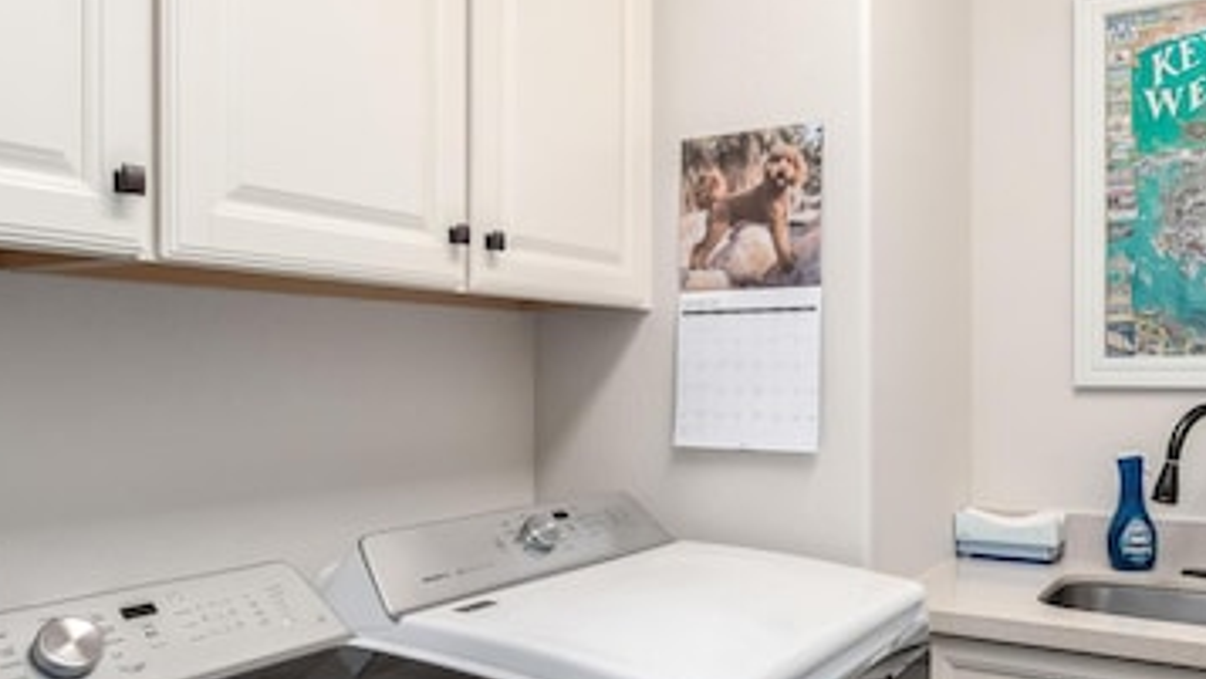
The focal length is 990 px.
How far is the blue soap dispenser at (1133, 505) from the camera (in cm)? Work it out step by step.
Opposite edges: (1132, 453), (1131, 572)
Physical size ≈ 23.8 cm
Size in the image = √((1132 - 1131)² + (572 - 453)²) = 119 px
Depth = focal length × physical size / size in the image = 990 × 23.8 / 119 = 198.0 cm
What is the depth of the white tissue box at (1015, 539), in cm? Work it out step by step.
Opposite edges: (953, 533), (1065, 538)
Physical size ≈ 23.0 cm
Size in the image = √((1065 - 953)² + (538 - 533)²) = 112 px
Depth = focal length × physical size / size in the image = 990 × 23.0 / 112 = 203.3 cm
